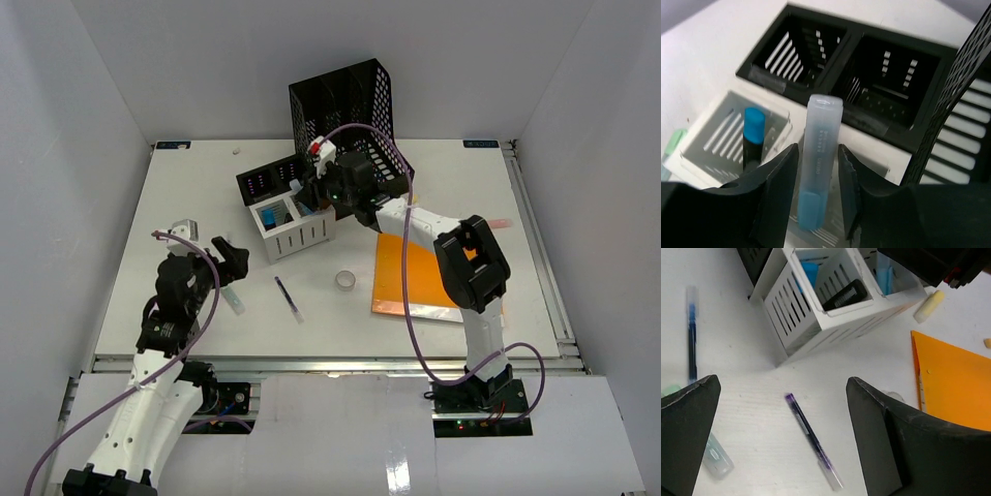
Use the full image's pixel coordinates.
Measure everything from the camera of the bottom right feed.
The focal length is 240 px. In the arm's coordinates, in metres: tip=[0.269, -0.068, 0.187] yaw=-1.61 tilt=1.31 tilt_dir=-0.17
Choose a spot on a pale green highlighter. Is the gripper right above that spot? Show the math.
Pale green highlighter: at (715, 454)
Spot straight below the gripper: (724, 417)
Gap right in the picture ≈ -0.007 m
Gap up in the picture ≈ -0.041 m
Picture right, in the arm's axes = (cos(yaw), sin(yaw)) = (cos(-1.61), sin(-1.61)) = (-0.039, -0.999)
Picture up, in the arm's axes = (-sin(yaw), cos(yaw)) = (0.999, -0.039)
Move = gap right * picture right + gap up * picture up = -0.007 * (-0.039, -0.999) + (-0.041) * (0.999, -0.039) = (-0.041, 0.009) m
Goal = tip + move = (0.269, -0.068) + (-0.041, 0.009) = (0.228, -0.059) m
Distance to move = sqrt((-0.041)^2 + 0.009^2) = 0.042 m
Lined up (within 0.02 m)? 0.042 >= 0.02, so no
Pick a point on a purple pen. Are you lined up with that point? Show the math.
Purple pen: at (811, 438)
Spot straight below the gripper: (724, 417)
Gap right in the picture ≈ 0.116 m
Gap up in the picture ≈ -0.021 m
Picture right, in the arm's axes = (cos(yaw), sin(yaw)) = (cos(-1.61), sin(-1.61)) = (-0.039, -0.999)
Picture up, in the arm's axes = (-sin(yaw), cos(yaw)) = (0.999, -0.039)
Move = gap right * picture right + gap up * picture up = 0.116 * (-0.039, -0.999) + (-0.021) * (0.999, -0.039) = (-0.026, -0.115) m
Goal = tip + move = (0.269, -0.068) + (-0.026, -0.115) = (0.243, -0.183) m
Distance to move = sqrt((-0.026)^2 + (-0.115)^2) = 0.118 m
Lined up (within 0.02 m)? 0.118 >= 0.02, so no
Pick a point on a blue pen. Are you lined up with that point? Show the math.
Blue pen: at (692, 333)
Spot straight below the gripper: (724, 417)
Gap right in the picture ≈ -0.052 m
Gap up in the picture ≈ 0.100 m
Picture right, in the arm's axes = (cos(yaw), sin(yaw)) = (cos(-1.61), sin(-1.61)) = (-0.039, -0.999)
Picture up, in the arm's axes = (-sin(yaw), cos(yaw)) = (0.999, -0.039)
Move = gap right * picture right + gap up * picture up = -0.052 * (-0.039, -0.999) + 0.100 * (0.999, -0.039) = (0.102, 0.048) m
Goal = tip + move = (0.269, -0.068) + (0.102, 0.048) = (0.371, -0.020) m
Distance to move = sqrt(0.102^2 + 0.048^2) = 0.113 m
Lined up (within 0.02 m)? 0.113 >= 0.02, so no
